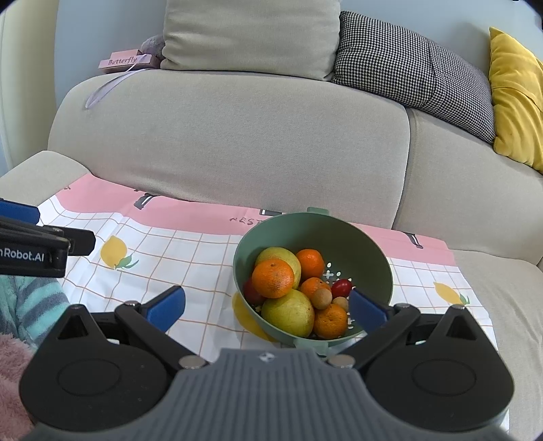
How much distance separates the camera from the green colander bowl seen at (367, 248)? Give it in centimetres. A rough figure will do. 33
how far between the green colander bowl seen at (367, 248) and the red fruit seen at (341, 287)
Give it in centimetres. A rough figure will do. 6
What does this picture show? A green bowl of mixed fruit sits on a patterned cloth spread over a beige sofa, with a black gripper in the foreground.
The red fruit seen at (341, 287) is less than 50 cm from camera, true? Yep
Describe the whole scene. A beige sofa has a white cloth with a grid pattern, fruit prints and a pink border laid over its seat, and a green bowl of yellow-green, orange and dark red fruit stands on it. Grey, black-and-white patterned and yellow cushions rest along the top of the sofa. Black gripper parts fill the bottom of the view, and teal and pinkish fabrics lie at the left.
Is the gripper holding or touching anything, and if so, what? It doesn't appear to be holding anything.
